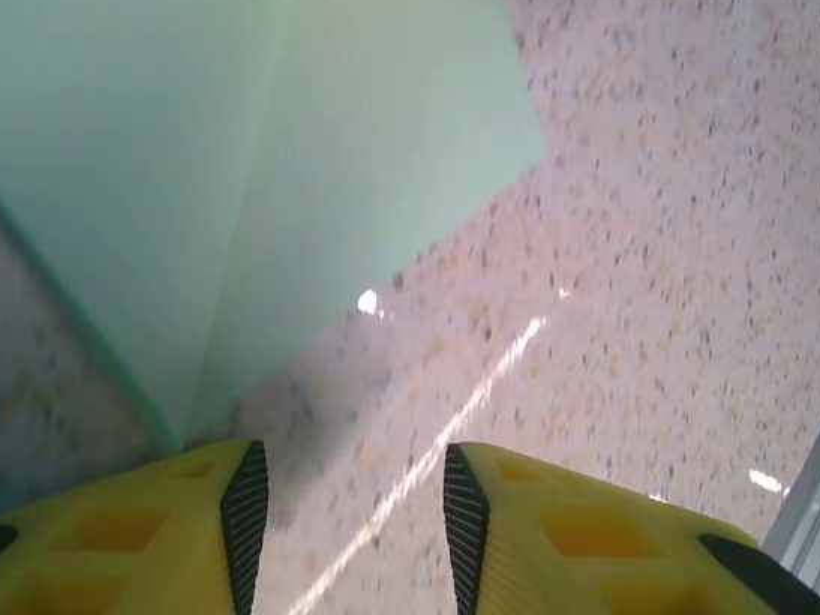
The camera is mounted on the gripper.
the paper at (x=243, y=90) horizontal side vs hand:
Left.
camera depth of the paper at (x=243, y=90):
8.8 cm.
